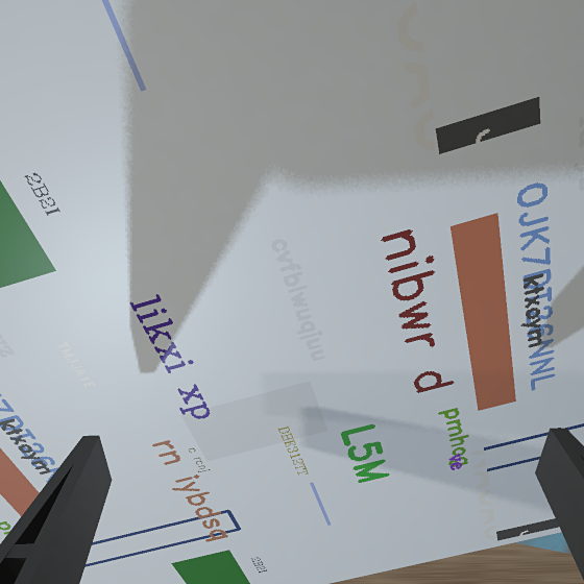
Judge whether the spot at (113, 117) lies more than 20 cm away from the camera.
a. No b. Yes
a
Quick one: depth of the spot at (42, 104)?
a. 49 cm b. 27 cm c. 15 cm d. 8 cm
d
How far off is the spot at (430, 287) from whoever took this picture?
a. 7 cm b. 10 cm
b
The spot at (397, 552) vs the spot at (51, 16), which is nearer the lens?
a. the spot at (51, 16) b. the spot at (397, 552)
a
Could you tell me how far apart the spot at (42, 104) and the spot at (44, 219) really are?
2 cm
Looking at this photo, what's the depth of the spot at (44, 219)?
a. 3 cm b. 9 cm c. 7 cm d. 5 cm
b
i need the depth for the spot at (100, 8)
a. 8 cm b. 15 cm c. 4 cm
a
